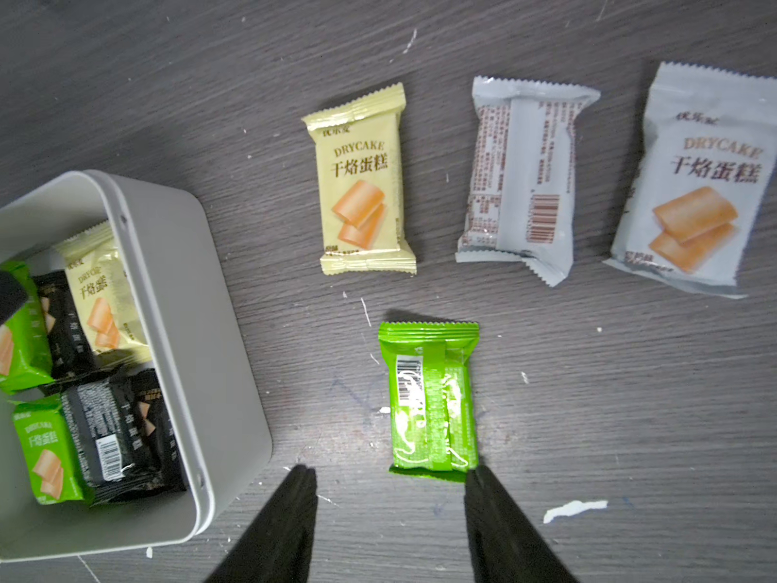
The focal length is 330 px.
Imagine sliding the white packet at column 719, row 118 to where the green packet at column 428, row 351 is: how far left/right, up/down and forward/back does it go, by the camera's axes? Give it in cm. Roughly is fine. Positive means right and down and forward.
-12, +10, +4
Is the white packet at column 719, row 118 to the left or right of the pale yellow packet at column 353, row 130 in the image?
right
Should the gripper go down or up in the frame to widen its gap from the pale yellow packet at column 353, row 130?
down
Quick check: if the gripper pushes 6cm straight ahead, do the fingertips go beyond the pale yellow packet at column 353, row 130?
nope
